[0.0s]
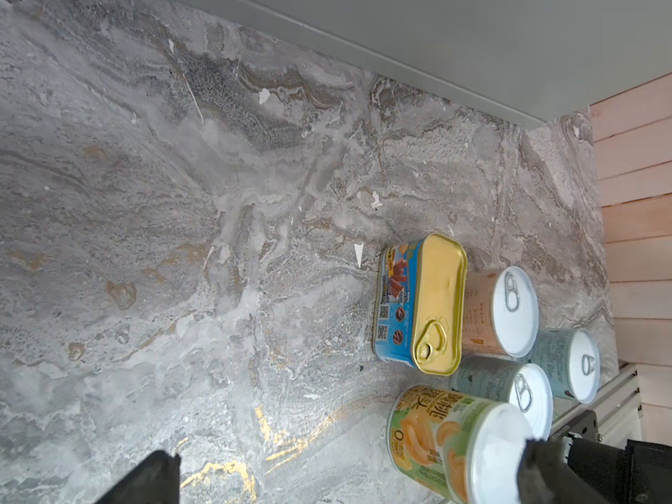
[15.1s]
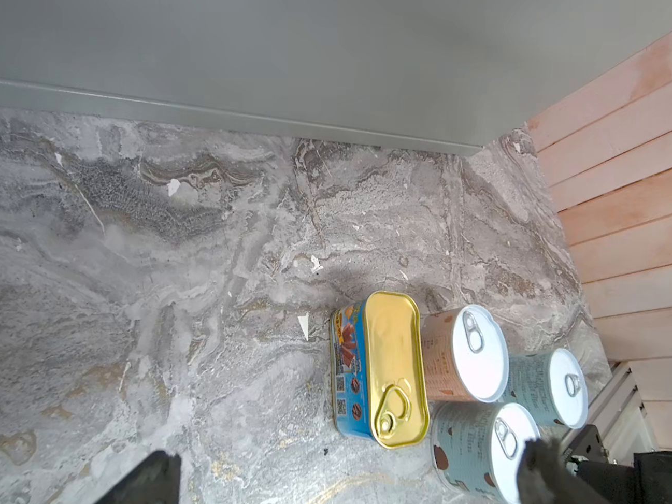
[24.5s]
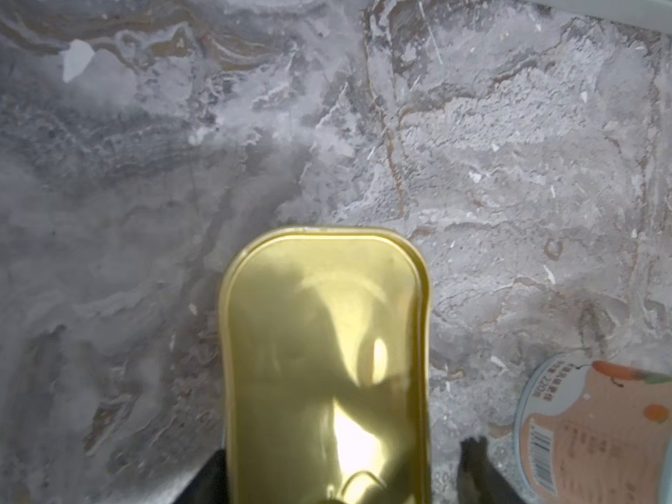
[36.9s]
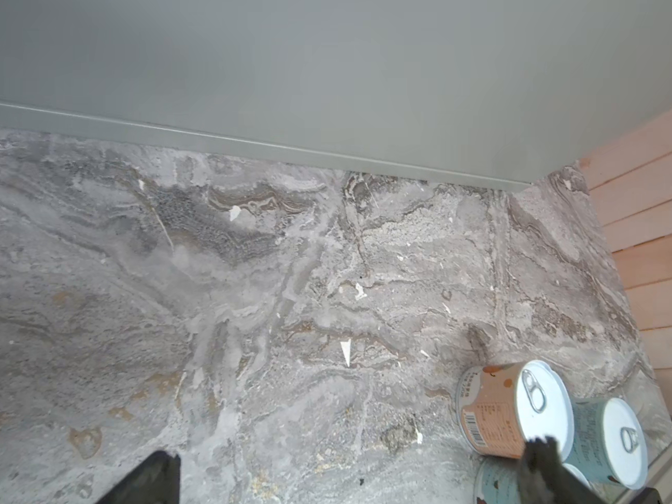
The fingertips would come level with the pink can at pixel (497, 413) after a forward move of 0.139 metres.
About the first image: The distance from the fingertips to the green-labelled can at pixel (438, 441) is 0.184 metres.
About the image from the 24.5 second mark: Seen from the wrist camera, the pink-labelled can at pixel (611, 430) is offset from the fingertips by 0.111 metres right.
